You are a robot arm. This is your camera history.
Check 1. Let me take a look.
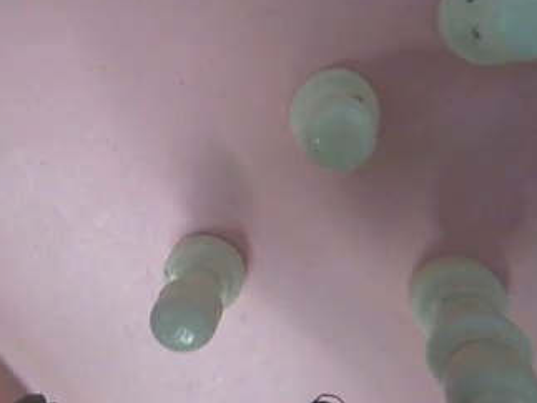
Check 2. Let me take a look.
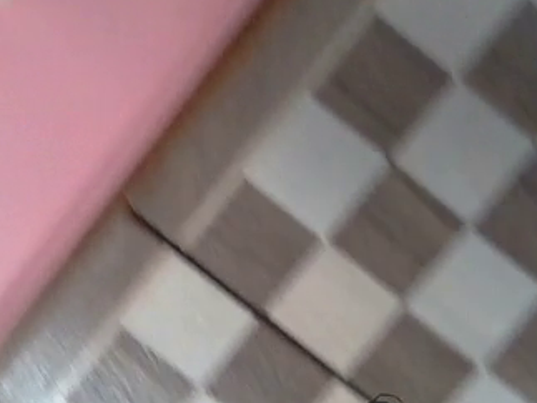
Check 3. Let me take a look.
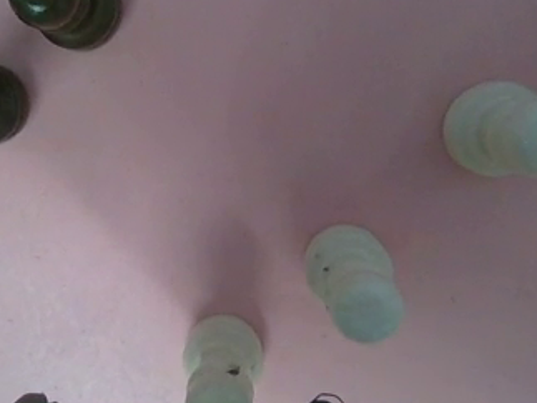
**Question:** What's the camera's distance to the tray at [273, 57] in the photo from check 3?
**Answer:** Estimated at 12.0 centimetres.

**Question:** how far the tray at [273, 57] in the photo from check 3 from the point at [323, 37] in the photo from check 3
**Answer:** That's roughly 0.9 centimetres.

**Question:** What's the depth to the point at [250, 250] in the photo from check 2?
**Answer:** The camera is 19.4 centimetres from the point at [250, 250] in the photo from check 2.

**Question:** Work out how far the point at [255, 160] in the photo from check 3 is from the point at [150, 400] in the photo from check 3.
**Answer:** About 5.4 centimetres, straight-line.

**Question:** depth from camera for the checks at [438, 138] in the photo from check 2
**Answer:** Somewhere near 19.8 centimetres.

